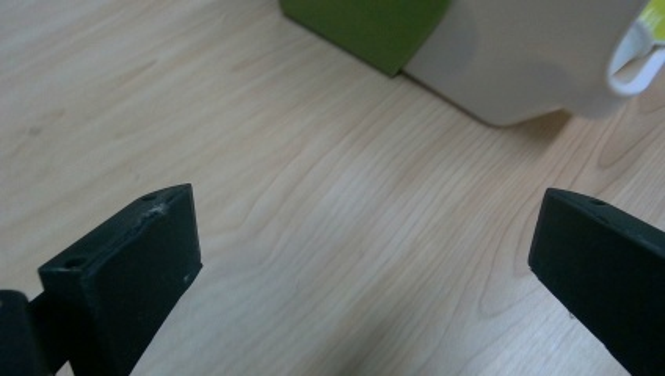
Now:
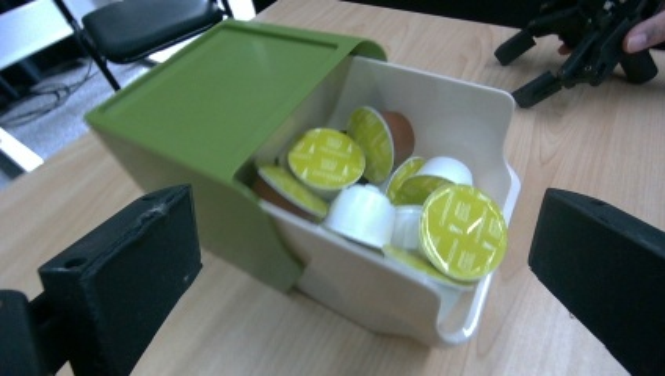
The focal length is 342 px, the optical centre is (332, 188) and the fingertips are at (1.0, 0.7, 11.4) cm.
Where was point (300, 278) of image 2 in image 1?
[420, 47]
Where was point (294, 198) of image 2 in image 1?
out of view
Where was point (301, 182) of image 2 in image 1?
out of view
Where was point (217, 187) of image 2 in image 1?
out of view
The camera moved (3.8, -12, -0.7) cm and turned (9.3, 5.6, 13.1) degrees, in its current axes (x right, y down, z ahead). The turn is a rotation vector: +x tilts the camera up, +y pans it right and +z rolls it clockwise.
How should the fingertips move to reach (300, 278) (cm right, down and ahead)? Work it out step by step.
In image 1: (420, 47)
Lens distortion: small
With the camera's turn undone = (420, 47) rotated by (-9.3, -5.6, -13.1) degrees = (356, 98)
Parallax in y = 98 - 278 = -180 px
Pixels from centre = 98 - 188 = -90 px
Depth = (focal length * move down - pixels from centre * move ahead) / parallax = (342 * (-12) - (-90) * (-0.7)) / (-180) = (-4104 - 63) / (-180) = -4167 / (-180) = 23.1 cm
Right of the camera = (x - centre x) * depth / focal length = (300 - 332) * 23.1 / 342 = -2.2 cm
Down from the camera = (y - centre y) * depth / focal length = (278 - 188) * 23.1 / 342 = 6.1 cm
From the fingertips = (right, down, depth) - fingertips = (-2.2, 6.1, 23.1) - (1.0, 0.7, 11.4) = (-3.2, 5.4, 11.7) cm
Would closing now pinch that exact spot? no
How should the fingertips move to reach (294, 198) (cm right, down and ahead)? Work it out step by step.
In image 1: out of view, so can't triangulate
Estimated depth ~ 20.0 cm
Right of the camera = (x - centre x) * depth / focal length = (294 - 332) * 20.0 / 342 = -2.2 cm
Down from the camera = (y - centre y) * depth / focal length = (198 - 188) * 20.0 / 342 = 0.6 cm
From the fingertips = (right, down, depth) - fingertips = (-2.2, 0.6, 20.0) - (1.0, 0.7, 11.4) = (-3.2, -0.1, 8.6) cm
Would closing now pinch that exact spot? no
